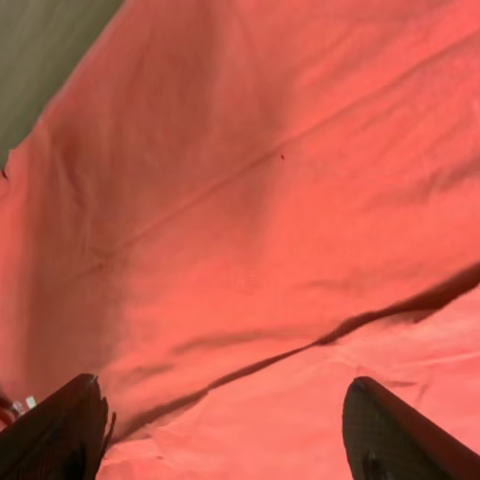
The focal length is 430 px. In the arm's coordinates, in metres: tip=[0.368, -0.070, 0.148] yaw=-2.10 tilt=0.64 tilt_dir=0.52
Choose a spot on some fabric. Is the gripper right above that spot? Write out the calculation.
Fabric: at (294, 162)
Where the gripper would land: (388, 275)
Gap right in the image ≈ -0.055 m
Gap up in the image ≈ 0.059 m
Image right, in the arm's axes = (cos(yaw), sin(yaw)) = (cos(-2.10), sin(-2.10)) = (-0.505, -0.863)
Image up, in the arm's axes = (-sin(yaw), cos(yaw)) = (0.863, -0.505)
Move = gap right · image right + gap up · image up = -0.055 · (-0.505, -0.863) + 0.059 · (0.863, -0.505) = (0.079, 0.018) m
New position = tip + move = (0.368, -0.070) + (0.079, 0.018) = (0.447, -0.052) m
Length of the move = √(0.079² + 0.018²) = 0.081 m
Lined up (within 0.02 m)? 0.081 ≥ 0.02, so no
